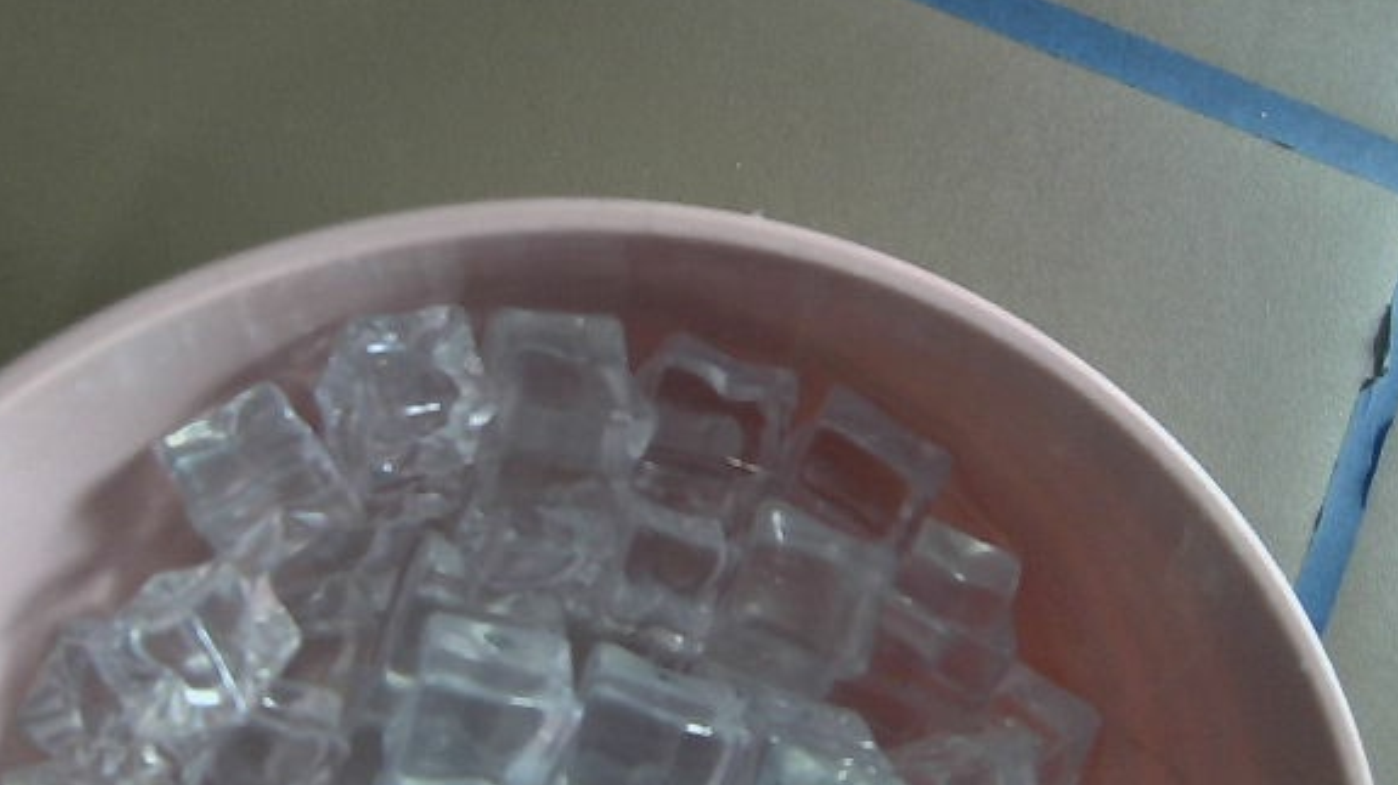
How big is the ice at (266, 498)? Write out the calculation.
Physical span ≈ 2.4 cm
Endpoints: (214, 408), (296, 549)
Span in the image = √((296 − 214)² + (549 − 408)²) = 163 px
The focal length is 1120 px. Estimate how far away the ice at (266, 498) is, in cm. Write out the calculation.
Depth = focal length × physical span / span in the image = 1120 × 2.4 / 163 = 16.5 cm
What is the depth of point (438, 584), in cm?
16.7
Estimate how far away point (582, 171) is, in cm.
21.6
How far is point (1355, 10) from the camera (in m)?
0.236
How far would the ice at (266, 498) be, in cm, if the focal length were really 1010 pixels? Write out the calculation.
Depth = focal length × physical span / span in the image = 1010 × 2.4 / 163 = 14.9 cm
